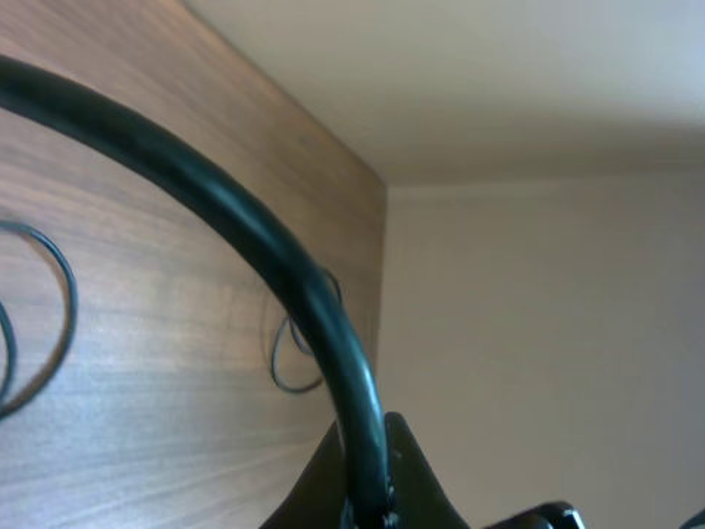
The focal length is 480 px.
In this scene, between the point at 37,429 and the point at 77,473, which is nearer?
the point at 37,429

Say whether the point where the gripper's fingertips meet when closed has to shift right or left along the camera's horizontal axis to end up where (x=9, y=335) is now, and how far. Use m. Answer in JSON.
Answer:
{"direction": "left", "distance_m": 0.254}

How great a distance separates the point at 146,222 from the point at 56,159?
98mm

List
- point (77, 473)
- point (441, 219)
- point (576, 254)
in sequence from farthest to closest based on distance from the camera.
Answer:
point (441, 219)
point (576, 254)
point (77, 473)

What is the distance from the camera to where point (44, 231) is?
15.13 inches

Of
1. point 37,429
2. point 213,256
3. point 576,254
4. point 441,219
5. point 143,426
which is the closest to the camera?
point 37,429

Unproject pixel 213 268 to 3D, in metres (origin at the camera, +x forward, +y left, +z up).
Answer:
(0.555, 0.159, -0.004)

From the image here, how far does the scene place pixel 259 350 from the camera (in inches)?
24.81

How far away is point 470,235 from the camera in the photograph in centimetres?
93.0

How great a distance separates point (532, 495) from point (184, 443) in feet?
2.01

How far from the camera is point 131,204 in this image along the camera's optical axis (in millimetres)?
456

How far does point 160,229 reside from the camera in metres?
0.49

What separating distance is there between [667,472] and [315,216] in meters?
0.69

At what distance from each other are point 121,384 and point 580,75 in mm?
621

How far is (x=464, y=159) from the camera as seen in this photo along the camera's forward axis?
0.85 meters

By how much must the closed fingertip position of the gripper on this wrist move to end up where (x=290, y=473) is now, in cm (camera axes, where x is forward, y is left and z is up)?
(59.9, 9.3, -27.0)

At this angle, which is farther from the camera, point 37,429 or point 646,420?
point 646,420

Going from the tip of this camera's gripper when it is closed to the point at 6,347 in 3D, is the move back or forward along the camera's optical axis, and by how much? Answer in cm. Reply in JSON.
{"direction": "forward", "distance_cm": 26.3}

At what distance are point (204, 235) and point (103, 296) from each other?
5.50 inches

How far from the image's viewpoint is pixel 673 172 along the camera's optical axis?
792 millimetres

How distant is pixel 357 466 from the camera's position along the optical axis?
0.223 ft

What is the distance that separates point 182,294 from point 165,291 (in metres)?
0.03

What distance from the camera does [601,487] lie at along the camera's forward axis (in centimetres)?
76.4

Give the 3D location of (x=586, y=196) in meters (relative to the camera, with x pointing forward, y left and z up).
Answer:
(0.847, -0.428, 0.125)

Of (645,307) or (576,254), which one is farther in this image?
(576,254)

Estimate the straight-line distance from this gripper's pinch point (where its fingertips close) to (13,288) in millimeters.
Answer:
371

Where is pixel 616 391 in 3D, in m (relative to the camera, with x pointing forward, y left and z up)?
(0.778, -0.444, -0.214)
